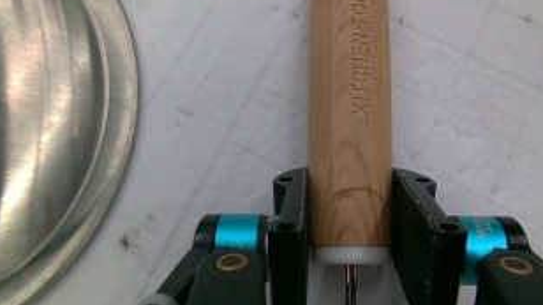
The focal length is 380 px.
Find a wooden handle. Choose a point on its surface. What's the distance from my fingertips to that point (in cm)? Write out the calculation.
Where the fingertips would meet: pixel (346, 208), depth: about 11.4 cm
Wooden handle: pixel (348, 60), depth: about 9.3 cm
Ahead = object depth - fingertip depth = 9.3 - 11.4 = -2.1 cm
Right of the fingertips: about -0.1 cm
Down from the fingertips: about -3.7 cm
Total distance = sqrt(ahead^2 + right^2 + down^2) = sqrt((-2.1)^2 + (-0.1)^2 + (-3.7)^2) = 4.3 cm
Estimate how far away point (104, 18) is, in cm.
12.0
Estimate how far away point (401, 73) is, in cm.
12.0
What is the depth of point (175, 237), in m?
0.11
